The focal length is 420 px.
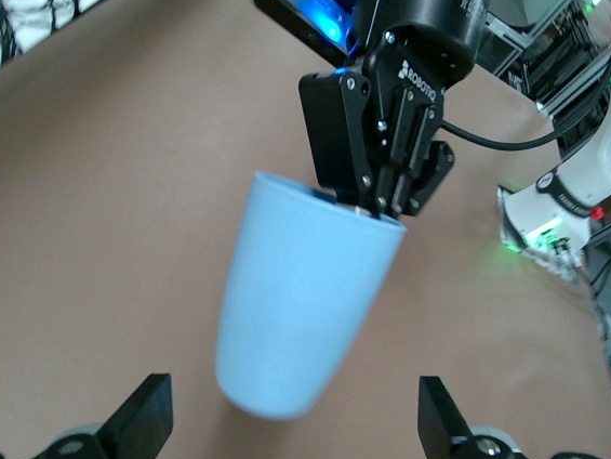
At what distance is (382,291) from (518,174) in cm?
67.7

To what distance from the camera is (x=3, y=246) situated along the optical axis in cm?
50.2

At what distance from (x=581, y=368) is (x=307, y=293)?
2.646ft

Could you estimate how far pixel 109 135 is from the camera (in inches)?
25.14

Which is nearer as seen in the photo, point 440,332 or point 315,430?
point 315,430

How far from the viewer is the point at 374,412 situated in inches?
22.73

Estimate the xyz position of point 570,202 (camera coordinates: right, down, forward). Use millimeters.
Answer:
(566, -57, 865)

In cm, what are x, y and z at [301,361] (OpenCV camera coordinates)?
(-0.3, 8.4, 27.0)

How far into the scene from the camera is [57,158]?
1.920ft

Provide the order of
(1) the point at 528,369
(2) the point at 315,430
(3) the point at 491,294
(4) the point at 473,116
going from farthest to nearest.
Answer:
(4) the point at 473,116 > (3) the point at 491,294 > (1) the point at 528,369 > (2) the point at 315,430

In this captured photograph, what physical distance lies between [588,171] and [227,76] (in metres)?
0.751

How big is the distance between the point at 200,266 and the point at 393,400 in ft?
1.094

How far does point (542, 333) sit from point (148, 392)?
0.867 m

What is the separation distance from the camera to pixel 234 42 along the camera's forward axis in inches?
35.31

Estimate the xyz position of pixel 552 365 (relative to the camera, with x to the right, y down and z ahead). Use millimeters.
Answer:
(469, 259, 775)

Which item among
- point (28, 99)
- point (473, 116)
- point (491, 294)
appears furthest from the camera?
point (473, 116)

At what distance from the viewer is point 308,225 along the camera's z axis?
0.248 metres

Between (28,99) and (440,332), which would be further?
(440,332)

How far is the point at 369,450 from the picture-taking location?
54.5cm

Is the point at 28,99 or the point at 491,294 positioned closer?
the point at 28,99

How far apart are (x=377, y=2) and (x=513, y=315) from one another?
72.3 cm

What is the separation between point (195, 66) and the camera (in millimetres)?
801

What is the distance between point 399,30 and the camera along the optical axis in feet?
0.855
